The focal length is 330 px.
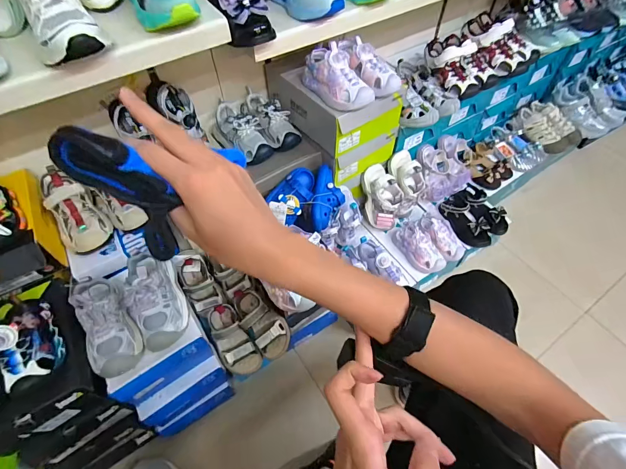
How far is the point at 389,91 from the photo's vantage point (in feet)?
2.529

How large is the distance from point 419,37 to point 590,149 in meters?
1.068

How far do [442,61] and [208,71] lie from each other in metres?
0.692

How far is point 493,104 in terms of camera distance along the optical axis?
1199mm

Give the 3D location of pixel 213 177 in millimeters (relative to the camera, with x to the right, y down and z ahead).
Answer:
(-78, -44, 259)

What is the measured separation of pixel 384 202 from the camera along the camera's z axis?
95.4 centimetres

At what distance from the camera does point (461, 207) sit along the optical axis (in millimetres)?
1085

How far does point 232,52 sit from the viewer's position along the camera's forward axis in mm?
865

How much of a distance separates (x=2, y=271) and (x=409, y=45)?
1.345 m

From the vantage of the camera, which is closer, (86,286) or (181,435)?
(86,286)

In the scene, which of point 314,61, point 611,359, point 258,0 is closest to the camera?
point 258,0

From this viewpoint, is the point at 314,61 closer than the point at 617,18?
Yes

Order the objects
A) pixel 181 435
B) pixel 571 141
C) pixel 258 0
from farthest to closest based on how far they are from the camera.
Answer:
pixel 571 141
pixel 181 435
pixel 258 0

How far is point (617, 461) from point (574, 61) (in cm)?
174.9

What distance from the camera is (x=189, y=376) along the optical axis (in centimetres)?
71.4

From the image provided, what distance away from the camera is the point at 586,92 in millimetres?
1397

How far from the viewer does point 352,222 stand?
94.3cm

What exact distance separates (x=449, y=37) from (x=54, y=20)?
41.59 inches

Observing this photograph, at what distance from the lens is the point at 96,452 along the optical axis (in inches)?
28.44

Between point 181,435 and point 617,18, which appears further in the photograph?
point 617,18

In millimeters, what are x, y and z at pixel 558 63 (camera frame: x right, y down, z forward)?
(974, -679, 1312)

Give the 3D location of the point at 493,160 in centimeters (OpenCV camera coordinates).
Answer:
(66.5, -27.4, 122.1)

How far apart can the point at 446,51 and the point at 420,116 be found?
299 mm
